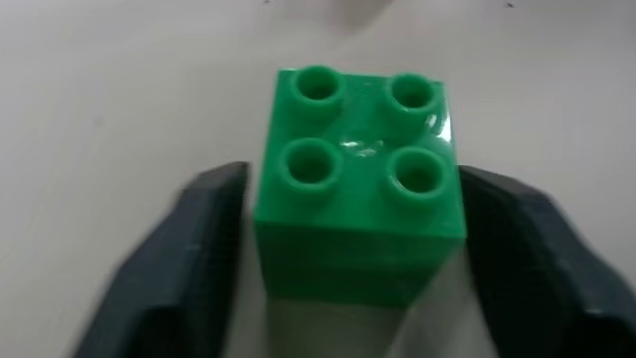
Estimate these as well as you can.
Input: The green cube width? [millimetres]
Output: 34 mm
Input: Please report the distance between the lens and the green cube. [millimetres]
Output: 72 mm
